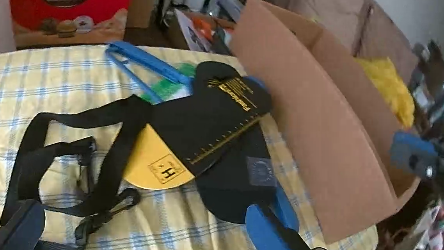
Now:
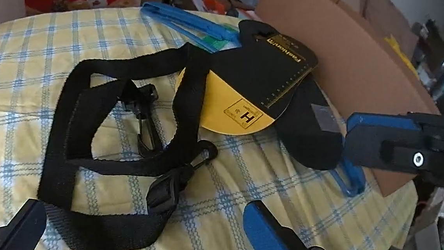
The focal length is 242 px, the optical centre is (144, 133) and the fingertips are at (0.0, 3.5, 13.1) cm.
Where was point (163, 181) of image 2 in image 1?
[86, 221]
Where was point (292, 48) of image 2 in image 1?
[246, 93]
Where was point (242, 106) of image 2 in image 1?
[167, 161]
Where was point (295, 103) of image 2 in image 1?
[229, 156]
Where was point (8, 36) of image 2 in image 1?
out of view
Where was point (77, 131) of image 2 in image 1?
[26, 178]
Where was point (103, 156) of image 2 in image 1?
[49, 195]
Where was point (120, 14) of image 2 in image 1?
[87, 54]
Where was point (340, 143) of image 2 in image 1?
[270, 197]
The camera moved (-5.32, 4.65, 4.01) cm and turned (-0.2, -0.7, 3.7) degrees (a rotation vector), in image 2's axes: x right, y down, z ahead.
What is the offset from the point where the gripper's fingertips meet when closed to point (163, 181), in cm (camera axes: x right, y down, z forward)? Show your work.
Same point in image 1: (86, 221)
Lens distortion: small
With the camera's turn undone = (86, 221) rotated by (0.2, 0.7, -3.7) degrees = (95, 223)
Parallax in x = 95 - 163 = -68 px
Pixels from centre = 95 - 144 = -49 px
Depth = (focal length * move right - pixels from centre * move ahead) / parallax = (242 * (-5.32) - (-49) * 4.01) / (-68) = (-1287.44 - (-196.49)) / (-68) = -1090.95 / (-68) = 16.0 cm
Right of the camera = (x - centre x) * depth / focal length = (163 - 144) * 16.0 / 242 = 1.3 cm
Down from the camera = (y - centre y) * depth / focal length = (181 - 133) * 16.0 / 242 = 3.2 cm
Offset = (right, down, depth) - fingertips = (1.3, 3.2, 16.0) - (0.0, 3.5, 13.1) = (1.3, -0.3, 2.9) cm
Between the fingers? no
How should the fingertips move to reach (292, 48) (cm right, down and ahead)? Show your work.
Same point in image 1: (246, 93)
Lens distortion: too large to triangulate
Estimated depth ≈ 24.9 cm
Right of the camera ≈ 18.7 cm
Down from the camera ≈ -10.7 cm
Offset = (right, down, depth) - fingertips = (18.7, -10.7, 24.9) - (0.0, 3.5, 13.1) = (18.7, -14.2, 11.8) cm
Between the fingers? no
